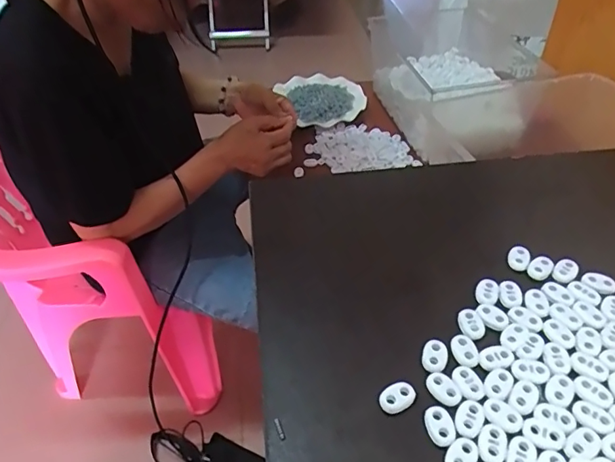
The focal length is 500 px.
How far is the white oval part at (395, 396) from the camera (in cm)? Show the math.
Opposite edges: (381, 408), (413, 387)
Real size ≈ 2.3 cm
Apparent size = √((413 - 381)² + (408 - 387)²) = 38 px
Distance = focal length · real size / apparent size = 500 · 2.3 / 38 = 30.3 cm
